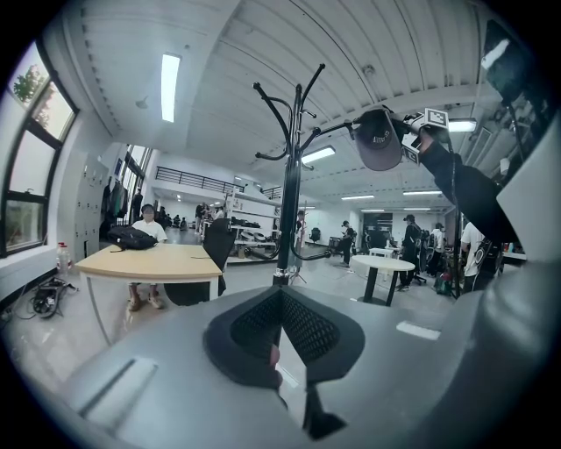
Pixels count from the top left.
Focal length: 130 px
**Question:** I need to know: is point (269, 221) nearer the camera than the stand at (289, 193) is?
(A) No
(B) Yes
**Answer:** (A) No

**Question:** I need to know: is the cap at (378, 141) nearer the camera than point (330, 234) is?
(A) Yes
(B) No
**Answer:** (A) Yes

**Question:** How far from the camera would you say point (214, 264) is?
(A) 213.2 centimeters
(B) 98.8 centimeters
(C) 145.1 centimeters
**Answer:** (B) 98.8 centimeters

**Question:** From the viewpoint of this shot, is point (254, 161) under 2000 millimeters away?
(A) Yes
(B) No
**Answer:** (B) No

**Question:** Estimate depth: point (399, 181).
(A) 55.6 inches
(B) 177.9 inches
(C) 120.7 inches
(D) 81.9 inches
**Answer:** (C) 120.7 inches

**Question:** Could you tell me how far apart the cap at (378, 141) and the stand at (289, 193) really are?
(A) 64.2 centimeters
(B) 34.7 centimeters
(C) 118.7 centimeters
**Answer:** (B) 34.7 centimeters

